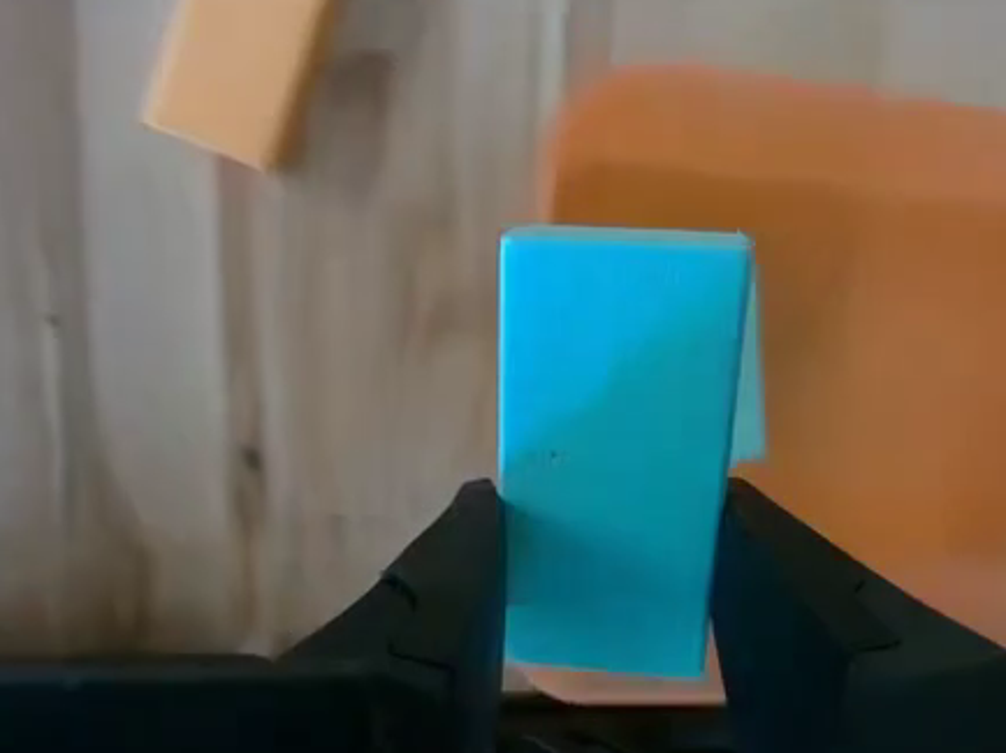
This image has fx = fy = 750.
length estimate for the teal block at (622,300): 5.8 centimetres
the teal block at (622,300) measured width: 2.8 centimetres
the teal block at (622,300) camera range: 8.7 centimetres
